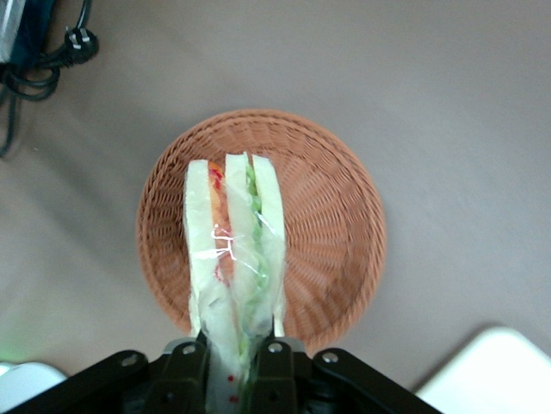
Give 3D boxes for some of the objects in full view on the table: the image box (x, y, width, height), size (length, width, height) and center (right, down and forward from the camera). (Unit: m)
- black power plug: [62, 28, 37, 39], [0.055, 0.030, 0.026], [-0.255, -0.205, 0.438] m

